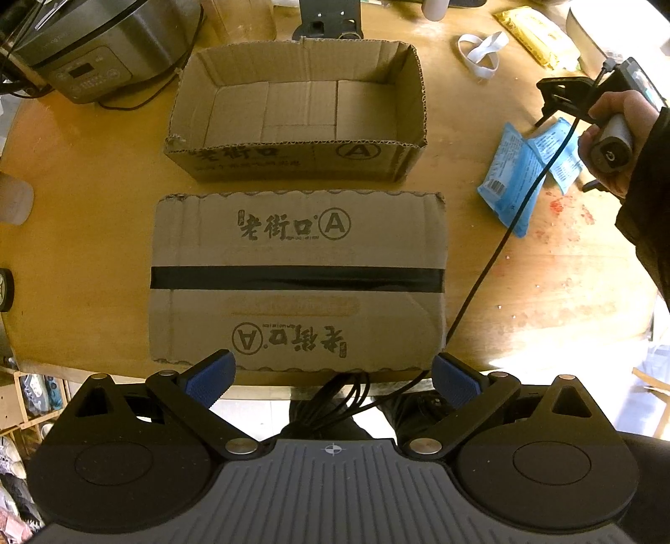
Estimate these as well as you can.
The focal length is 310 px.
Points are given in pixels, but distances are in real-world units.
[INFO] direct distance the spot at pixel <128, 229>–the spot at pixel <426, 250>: 309 mm.
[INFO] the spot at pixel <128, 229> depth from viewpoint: 286 mm.
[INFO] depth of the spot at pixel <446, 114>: 293 mm.
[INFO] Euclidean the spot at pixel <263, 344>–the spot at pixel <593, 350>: 402 mm.
